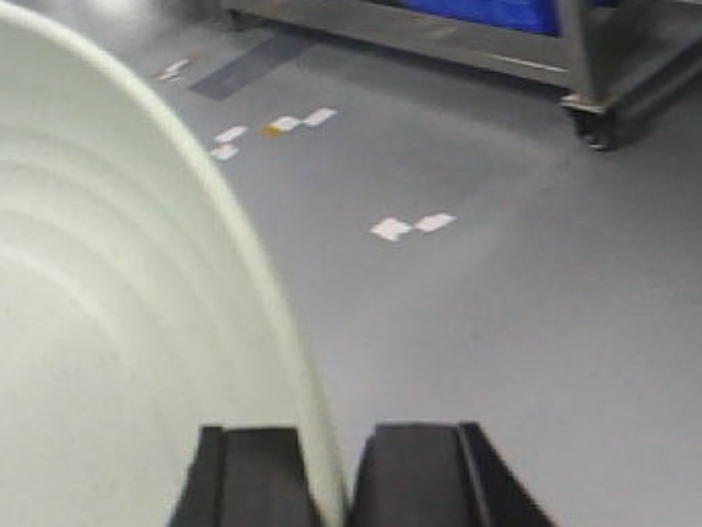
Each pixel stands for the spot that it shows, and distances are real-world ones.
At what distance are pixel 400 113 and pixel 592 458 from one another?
1.068m

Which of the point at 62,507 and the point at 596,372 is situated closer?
the point at 62,507

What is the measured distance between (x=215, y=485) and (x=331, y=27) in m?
2.386

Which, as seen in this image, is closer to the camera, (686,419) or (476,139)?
(686,419)

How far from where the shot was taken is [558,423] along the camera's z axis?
4.541 feet

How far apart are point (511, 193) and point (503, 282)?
25.7 centimetres

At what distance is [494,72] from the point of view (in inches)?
87.63

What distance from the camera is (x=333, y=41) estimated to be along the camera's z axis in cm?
259.9

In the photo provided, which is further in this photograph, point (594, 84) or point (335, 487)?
point (594, 84)

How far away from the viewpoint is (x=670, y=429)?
4.341 feet

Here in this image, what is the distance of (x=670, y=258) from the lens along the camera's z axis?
1585mm

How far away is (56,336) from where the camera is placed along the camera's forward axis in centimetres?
18.5

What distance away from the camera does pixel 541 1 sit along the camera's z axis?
1836 millimetres

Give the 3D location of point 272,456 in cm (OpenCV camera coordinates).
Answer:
(-0.9, 2.2, 11.4)

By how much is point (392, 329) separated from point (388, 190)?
41.3cm

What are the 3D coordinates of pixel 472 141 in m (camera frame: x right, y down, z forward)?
(0.243, -0.244, 2.023)

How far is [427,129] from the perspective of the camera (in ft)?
6.929

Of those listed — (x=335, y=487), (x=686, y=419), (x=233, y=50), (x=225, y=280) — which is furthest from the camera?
(x=233, y=50)

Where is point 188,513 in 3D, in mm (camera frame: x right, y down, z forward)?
(-17, 26, 106)

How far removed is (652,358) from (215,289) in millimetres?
1352

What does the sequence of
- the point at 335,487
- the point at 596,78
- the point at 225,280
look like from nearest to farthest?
the point at 335,487 → the point at 225,280 → the point at 596,78

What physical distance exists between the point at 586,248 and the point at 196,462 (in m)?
1.599

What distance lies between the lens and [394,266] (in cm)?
177.1
